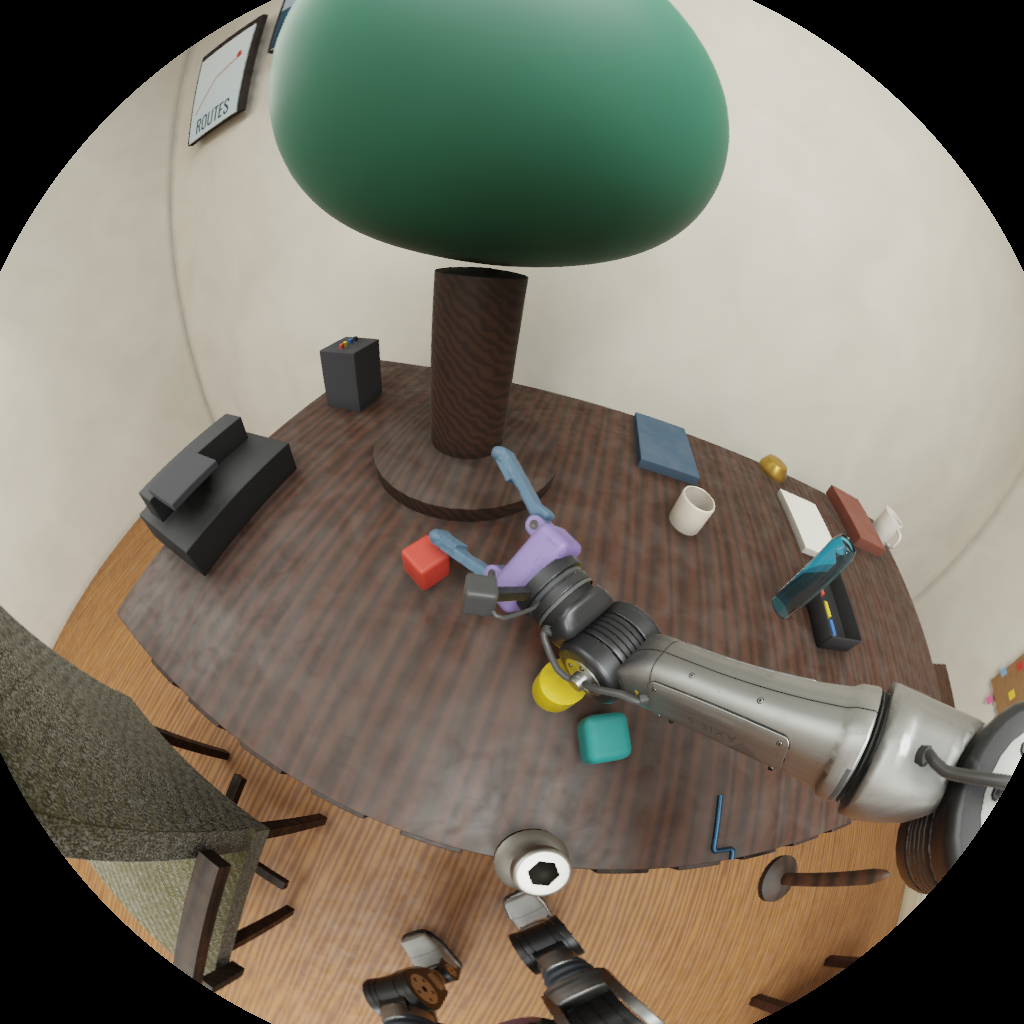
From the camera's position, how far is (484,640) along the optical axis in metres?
0.35

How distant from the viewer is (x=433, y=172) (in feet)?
0.52

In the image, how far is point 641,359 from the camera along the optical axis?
3.003 feet

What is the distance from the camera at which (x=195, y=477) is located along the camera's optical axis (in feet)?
0.99

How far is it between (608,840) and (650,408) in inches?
43.30

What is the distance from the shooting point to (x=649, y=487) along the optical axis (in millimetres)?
581

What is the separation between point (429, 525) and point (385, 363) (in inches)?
23.34

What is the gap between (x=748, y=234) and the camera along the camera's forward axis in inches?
21.43

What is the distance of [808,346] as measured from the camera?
0.68 metres

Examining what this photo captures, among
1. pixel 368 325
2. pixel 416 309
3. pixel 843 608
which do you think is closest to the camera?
pixel 843 608

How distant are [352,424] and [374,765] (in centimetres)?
57.1

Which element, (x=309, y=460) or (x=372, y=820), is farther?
(x=372, y=820)

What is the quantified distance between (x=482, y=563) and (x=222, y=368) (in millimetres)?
2022

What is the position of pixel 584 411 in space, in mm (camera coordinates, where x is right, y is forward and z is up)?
(165, 743, 229)

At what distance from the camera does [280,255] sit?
84.2cm

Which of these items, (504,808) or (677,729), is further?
(677,729)

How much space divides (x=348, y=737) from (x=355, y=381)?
0.59 metres

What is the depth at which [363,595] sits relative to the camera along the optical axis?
36.6 cm

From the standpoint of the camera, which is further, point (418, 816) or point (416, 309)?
point (416, 309)

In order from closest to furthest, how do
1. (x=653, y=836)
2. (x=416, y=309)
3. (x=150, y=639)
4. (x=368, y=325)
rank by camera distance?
(x=653, y=836) < (x=150, y=639) < (x=416, y=309) < (x=368, y=325)

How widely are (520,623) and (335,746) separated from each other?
0.796 ft

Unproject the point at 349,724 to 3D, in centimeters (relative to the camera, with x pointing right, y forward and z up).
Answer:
(-15.9, 26.2, -20.8)

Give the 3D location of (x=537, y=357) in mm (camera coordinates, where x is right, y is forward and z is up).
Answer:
(81, 1001, 488)
